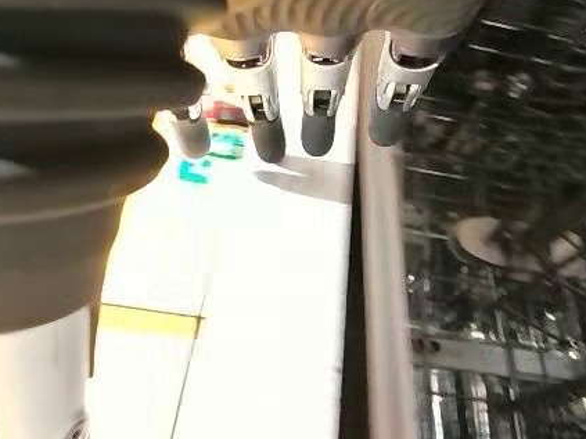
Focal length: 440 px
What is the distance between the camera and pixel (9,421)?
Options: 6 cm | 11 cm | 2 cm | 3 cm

6 cm

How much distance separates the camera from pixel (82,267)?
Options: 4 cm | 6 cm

6 cm

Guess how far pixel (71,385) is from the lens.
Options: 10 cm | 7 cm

7 cm

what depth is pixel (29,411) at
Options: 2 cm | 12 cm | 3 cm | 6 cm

6 cm

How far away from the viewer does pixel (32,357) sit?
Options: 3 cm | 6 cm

6 cm

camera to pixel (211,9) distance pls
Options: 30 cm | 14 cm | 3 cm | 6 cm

6 cm

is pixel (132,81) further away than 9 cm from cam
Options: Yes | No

No

